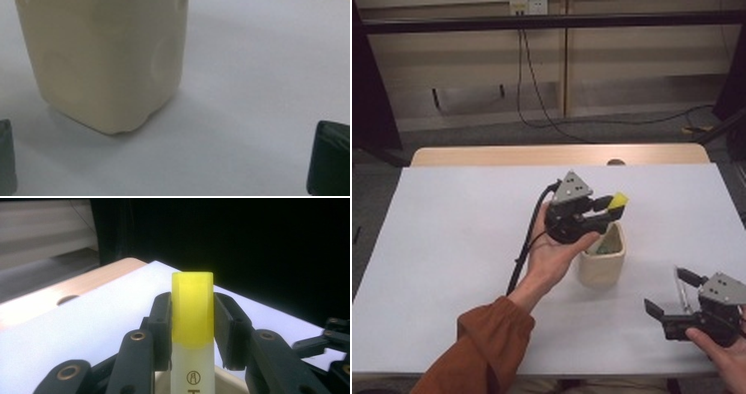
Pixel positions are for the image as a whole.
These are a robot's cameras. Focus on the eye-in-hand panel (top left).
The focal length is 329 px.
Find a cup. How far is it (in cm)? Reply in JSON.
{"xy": [104, 24], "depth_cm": 15.1}
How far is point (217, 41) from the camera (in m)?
0.297
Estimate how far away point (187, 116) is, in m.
0.219
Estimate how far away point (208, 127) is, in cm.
21.0
